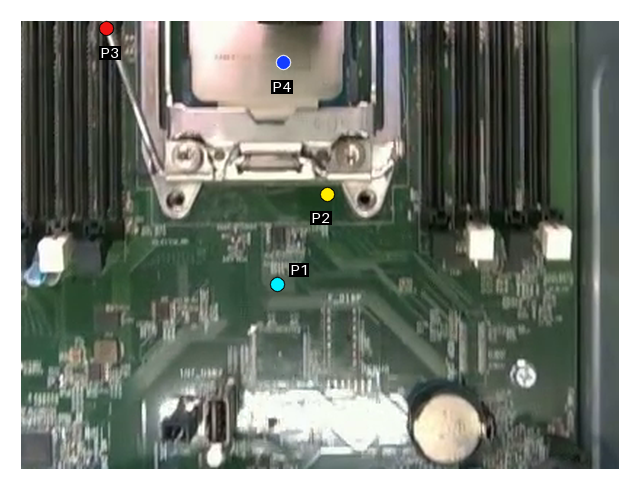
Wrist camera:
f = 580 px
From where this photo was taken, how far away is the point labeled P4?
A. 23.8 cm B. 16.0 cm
B

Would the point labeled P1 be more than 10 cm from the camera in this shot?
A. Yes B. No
A

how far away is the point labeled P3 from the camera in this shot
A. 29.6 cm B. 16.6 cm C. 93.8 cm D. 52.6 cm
B

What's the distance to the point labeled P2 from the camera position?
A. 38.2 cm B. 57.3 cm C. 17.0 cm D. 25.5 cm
C

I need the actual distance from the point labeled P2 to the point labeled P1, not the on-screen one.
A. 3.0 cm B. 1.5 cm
A

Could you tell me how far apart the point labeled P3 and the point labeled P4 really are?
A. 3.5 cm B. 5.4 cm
B

